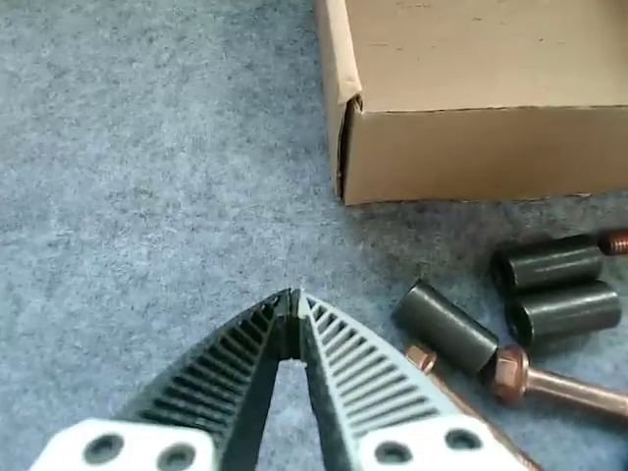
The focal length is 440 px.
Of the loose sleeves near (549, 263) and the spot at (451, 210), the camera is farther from the spot at (451, 210).
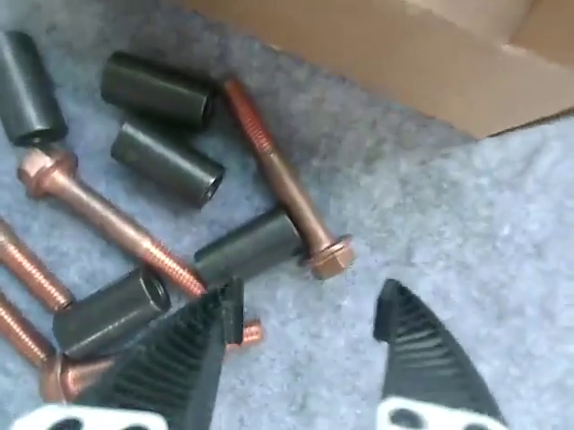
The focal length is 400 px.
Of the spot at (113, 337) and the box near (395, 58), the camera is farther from the spot at (113, 337).
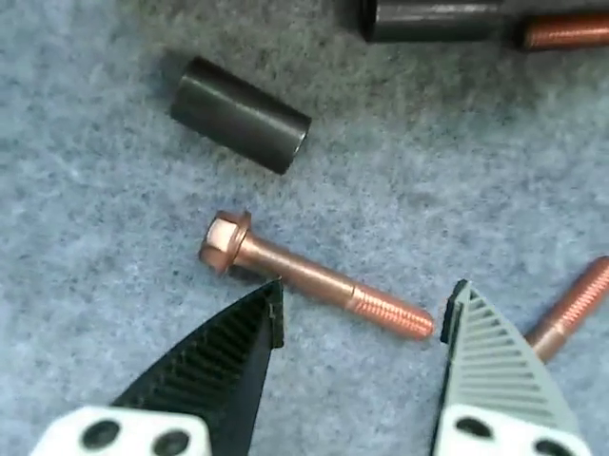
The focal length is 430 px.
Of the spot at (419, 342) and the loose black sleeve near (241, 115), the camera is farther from the spot at (419, 342).
